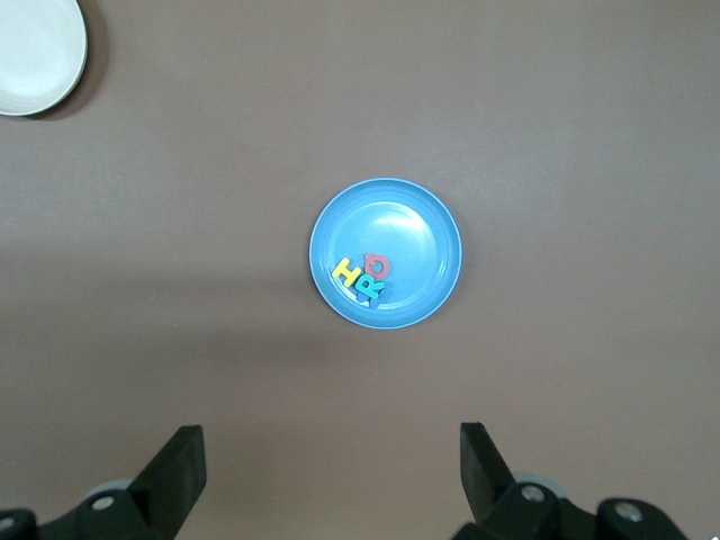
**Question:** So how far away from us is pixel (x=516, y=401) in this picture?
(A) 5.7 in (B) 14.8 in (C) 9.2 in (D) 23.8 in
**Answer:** (D) 23.8 in

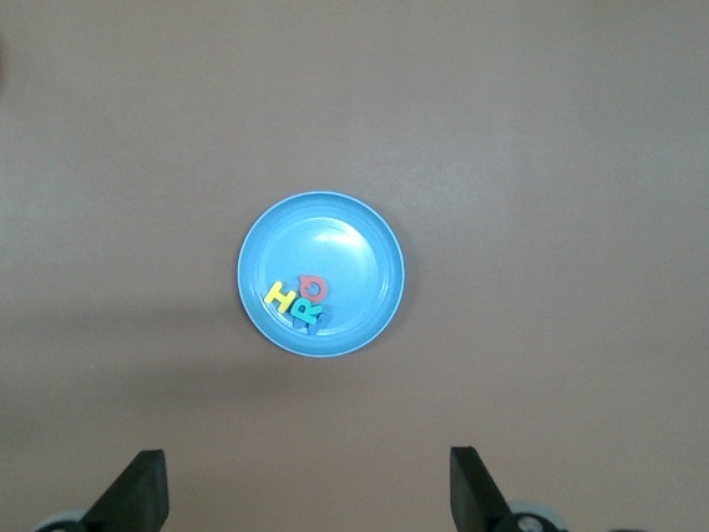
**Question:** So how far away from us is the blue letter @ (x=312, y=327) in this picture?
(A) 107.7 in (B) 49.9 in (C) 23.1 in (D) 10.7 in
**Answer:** (C) 23.1 in

